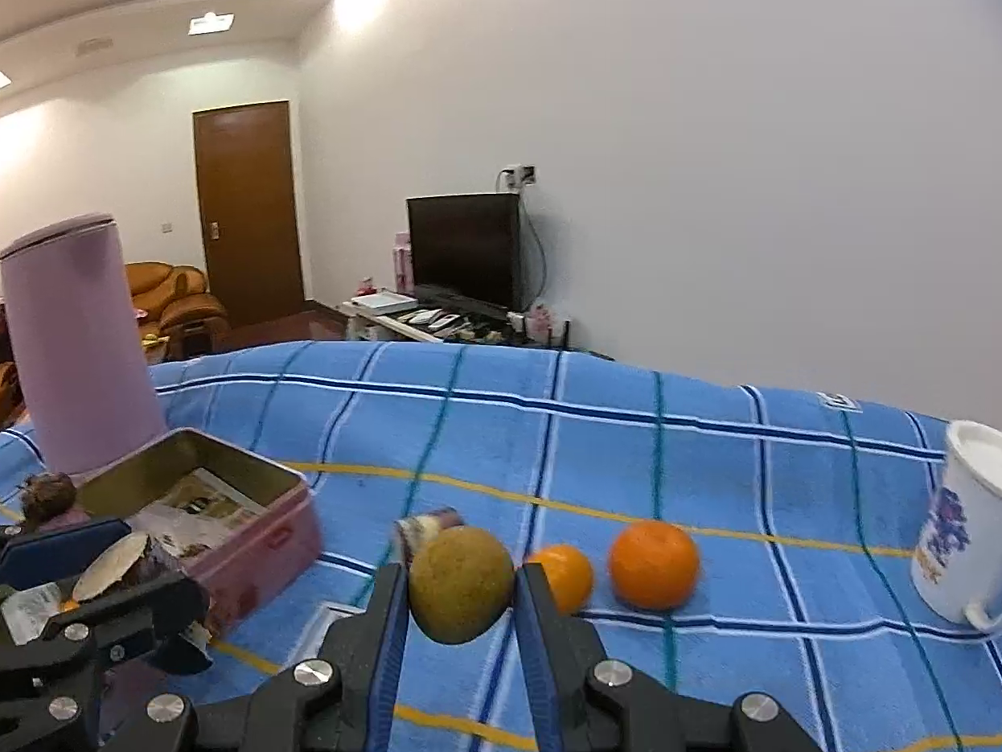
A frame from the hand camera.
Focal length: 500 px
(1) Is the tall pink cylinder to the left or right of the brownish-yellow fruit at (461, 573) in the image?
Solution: left
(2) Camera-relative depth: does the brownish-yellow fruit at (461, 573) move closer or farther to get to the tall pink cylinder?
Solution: farther
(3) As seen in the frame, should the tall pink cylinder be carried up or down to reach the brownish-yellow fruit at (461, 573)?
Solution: down
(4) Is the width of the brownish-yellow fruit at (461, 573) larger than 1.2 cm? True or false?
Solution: true
